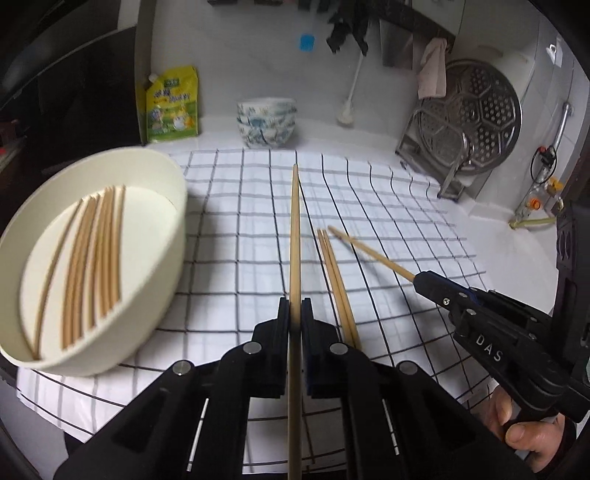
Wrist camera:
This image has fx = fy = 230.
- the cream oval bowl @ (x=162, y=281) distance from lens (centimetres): 15
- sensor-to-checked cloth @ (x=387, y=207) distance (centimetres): 36
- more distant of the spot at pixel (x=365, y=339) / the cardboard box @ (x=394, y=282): can't see any cardboard box
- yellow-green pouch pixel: (x=172, y=105)
